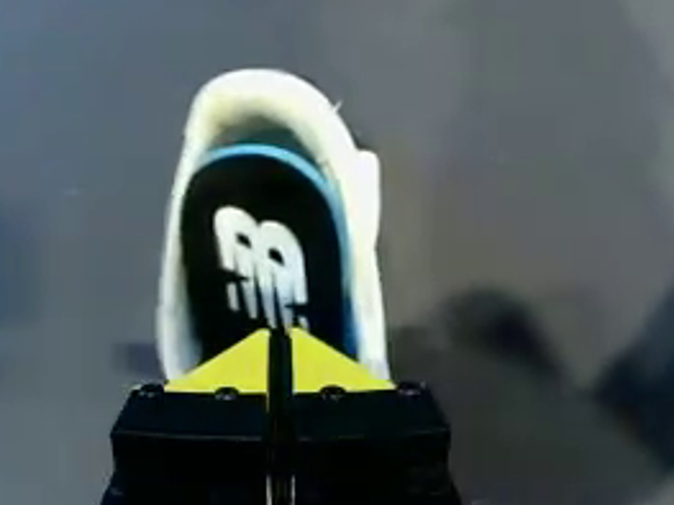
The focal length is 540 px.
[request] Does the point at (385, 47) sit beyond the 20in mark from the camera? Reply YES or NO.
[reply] NO
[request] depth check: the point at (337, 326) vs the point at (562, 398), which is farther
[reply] point at (562, 398)
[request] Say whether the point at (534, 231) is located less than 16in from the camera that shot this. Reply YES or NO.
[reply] YES
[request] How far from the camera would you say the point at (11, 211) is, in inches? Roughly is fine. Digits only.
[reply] 11
